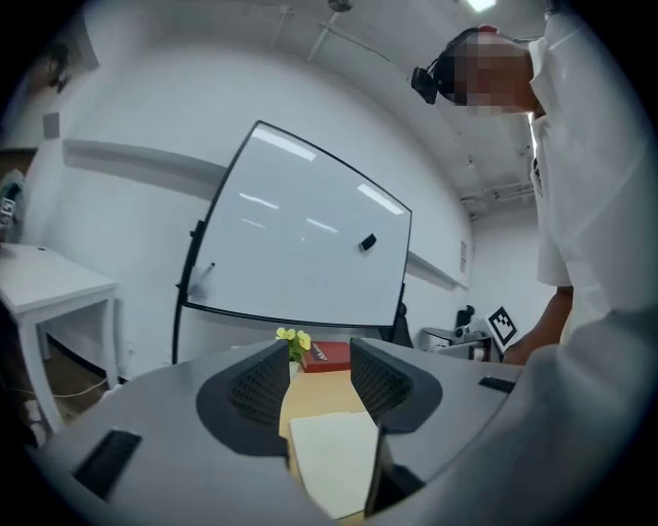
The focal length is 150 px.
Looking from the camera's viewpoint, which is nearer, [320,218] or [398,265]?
[320,218]

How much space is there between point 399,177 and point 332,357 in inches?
65.68

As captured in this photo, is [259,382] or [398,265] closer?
[259,382]

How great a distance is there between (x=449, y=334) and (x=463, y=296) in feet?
5.86

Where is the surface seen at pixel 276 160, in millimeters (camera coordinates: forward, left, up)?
(634, 242, 487)

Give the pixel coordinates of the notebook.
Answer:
(332,452)

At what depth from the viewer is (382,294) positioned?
0.96 metres

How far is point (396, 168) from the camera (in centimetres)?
137.1

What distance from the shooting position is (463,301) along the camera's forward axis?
2623 millimetres

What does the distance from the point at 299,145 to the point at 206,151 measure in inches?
20.61

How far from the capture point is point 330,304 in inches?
30.05

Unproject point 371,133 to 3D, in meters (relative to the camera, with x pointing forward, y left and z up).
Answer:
(1.226, -0.433, 1.285)

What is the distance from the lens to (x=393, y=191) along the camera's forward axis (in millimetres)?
1316

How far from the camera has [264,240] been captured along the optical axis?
2.019 ft

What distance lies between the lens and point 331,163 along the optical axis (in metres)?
0.78

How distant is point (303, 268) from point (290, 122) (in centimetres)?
102.1

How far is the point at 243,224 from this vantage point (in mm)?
573

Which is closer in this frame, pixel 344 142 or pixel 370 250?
pixel 370 250
